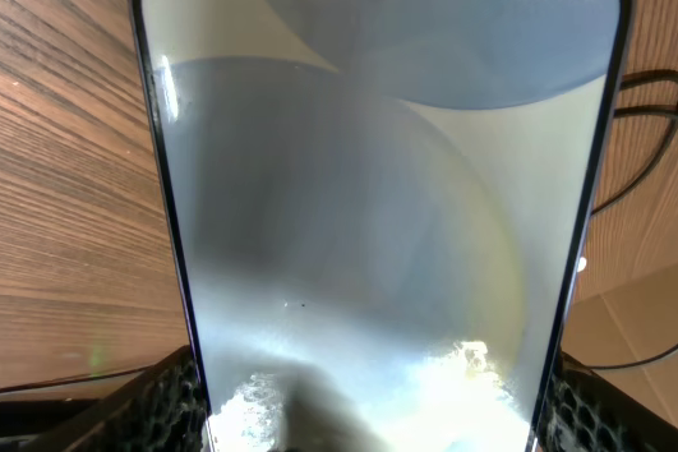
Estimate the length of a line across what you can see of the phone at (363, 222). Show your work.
Real size ≈ 7.5 cm
Edge pixels: (169, 222), (585, 222)
Size in pixels = 585 - 169 = 416 px
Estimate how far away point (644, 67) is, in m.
0.210
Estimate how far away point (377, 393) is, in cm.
8.8
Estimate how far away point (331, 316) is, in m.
0.082
